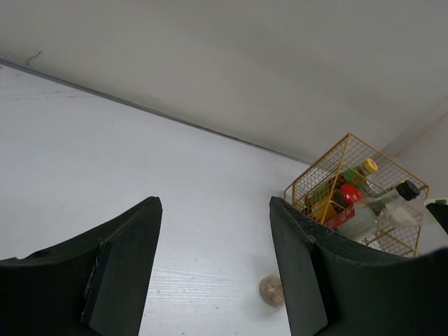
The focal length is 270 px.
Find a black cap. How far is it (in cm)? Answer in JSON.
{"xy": [408, 190], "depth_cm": 45.1}
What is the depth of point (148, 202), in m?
0.13
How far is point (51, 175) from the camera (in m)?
0.46
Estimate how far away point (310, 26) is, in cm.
58.6
